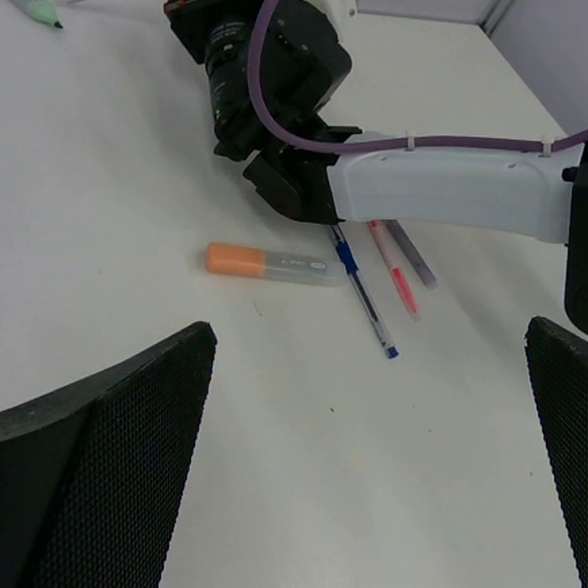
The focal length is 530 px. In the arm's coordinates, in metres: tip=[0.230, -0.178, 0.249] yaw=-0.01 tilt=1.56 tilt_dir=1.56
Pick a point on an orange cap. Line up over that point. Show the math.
Orange cap: at (224, 259)
Where the gripper would land: (206, 523)
Offset right in the picture ≈ -0.025 m (measured parallel to the ground, though from here the point appears right of the landing spot)
Offset up in the picture ≈ 0.185 m
Picture right, in the arm's axes = (cos(yaw), sin(yaw)) = (cos(-0.01), sin(-0.01)) = (1.000, -0.010)
Picture up, in the arm's axes = (-sin(yaw), cos(yaw)) = (0.010, 1.000)
Move = offset right × picture right + offset up × picture up = -0.025 × (1.000, -0.010) + 0.185 × (0.010, 1.000) = (-0.023, 0.185) m
New position = tip + move = (0.230, -0.178) + (-0.023, 0.185) = (0.207, 0.007) m
Length of the move = √((-0.023)² + 0.185²) = 0.186 m
Lined up before the move (within 0.02 m)? 0.186 ≥ 0.02, so no
